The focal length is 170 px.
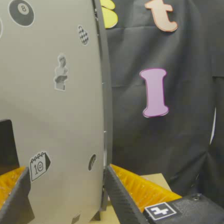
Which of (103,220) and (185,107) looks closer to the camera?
(103,220)

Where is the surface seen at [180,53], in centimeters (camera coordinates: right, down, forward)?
(41.4, -36.4, 87.6)

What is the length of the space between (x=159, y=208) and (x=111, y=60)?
0.863m

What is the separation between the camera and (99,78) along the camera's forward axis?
37.4 centimetres

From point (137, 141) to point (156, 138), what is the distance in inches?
4.50

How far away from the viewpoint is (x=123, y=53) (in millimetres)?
861

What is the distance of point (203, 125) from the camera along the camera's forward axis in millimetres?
969

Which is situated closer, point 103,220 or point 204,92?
point 103,220

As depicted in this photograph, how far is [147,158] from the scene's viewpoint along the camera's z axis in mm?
1001

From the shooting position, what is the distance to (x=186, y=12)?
823mm

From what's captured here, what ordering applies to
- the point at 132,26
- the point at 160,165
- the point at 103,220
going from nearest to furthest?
1. the point at 103,220
2. the point at 132,26
3. the point at 160,165

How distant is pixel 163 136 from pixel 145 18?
76.7 cm

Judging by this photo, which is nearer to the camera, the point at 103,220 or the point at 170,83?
the point at 103,220

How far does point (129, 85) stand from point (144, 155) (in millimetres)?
470

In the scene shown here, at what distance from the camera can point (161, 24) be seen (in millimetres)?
835

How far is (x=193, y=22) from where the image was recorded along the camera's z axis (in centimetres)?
83.8

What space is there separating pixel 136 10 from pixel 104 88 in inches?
29.61

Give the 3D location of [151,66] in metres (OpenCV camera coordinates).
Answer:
(0.222, -0.268, 0.883)

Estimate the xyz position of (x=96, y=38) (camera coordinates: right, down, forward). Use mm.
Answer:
(-25, -195, 362)

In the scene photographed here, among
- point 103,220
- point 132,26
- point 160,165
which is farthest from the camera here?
point 160,165

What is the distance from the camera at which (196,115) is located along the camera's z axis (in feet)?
3.130

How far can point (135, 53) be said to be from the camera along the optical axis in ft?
2.834

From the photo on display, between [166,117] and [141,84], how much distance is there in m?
0.256
